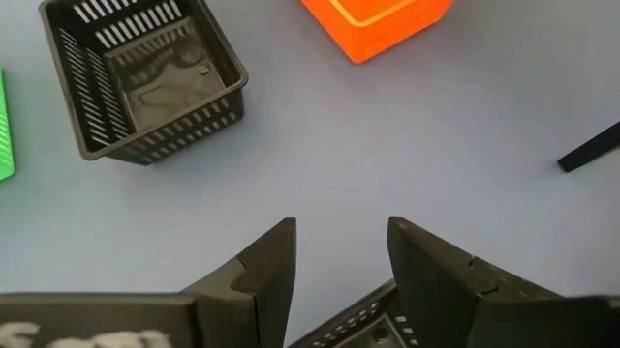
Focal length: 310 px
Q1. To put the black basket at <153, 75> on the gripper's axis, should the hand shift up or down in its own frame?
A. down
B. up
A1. B. up

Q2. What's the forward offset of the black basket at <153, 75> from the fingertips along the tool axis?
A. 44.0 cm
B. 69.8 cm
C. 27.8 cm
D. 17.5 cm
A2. D. 17.5 cm

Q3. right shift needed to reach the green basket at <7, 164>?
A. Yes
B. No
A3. B. No

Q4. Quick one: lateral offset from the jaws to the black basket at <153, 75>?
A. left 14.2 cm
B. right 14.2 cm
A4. A. left 14.2 cm

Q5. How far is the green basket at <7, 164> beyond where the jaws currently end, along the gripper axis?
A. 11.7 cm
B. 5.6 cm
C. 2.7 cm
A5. A. 11.7 cm

